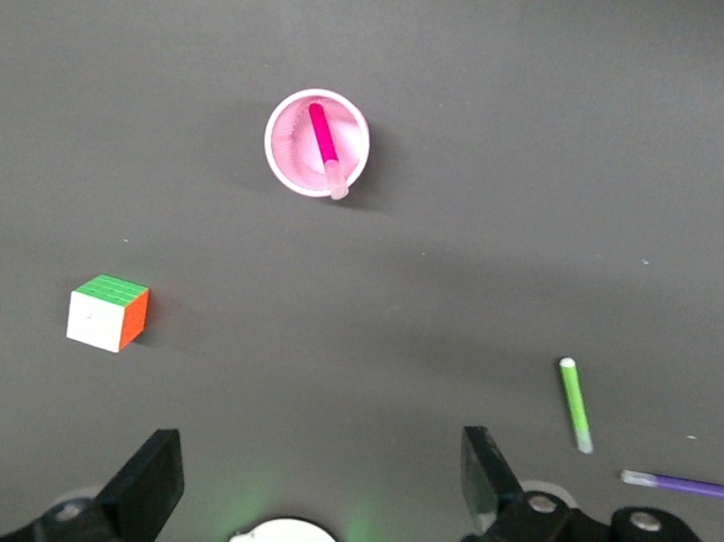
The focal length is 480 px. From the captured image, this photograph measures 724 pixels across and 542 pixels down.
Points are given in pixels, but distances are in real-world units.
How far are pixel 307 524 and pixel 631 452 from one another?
44.0cm

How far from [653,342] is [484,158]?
294 millimetres

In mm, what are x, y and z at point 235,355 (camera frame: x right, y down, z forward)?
(-158, 105, 596)

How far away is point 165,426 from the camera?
63.8 centimetres

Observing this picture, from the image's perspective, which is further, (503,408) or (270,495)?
(270,495)

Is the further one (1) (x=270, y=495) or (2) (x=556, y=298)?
(1) (x=270, y=495)

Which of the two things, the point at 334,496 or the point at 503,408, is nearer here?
the point at 503,408

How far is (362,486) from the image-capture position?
0.65 metres

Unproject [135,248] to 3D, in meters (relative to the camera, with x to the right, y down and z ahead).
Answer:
(-0.266, -0.026, 0.560)

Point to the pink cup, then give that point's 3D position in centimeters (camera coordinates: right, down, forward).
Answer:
(282,161), at (-7.4, -10.1, 44.6)

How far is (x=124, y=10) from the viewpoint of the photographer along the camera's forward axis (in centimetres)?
47.9

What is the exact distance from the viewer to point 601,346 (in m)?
0.56

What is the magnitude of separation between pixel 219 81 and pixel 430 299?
327mm

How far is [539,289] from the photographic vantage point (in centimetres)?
54.3

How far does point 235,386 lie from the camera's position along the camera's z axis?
0.61m

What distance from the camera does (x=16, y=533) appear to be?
10.3 cm

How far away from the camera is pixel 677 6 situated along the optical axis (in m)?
0.45

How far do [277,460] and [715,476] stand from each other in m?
0.56
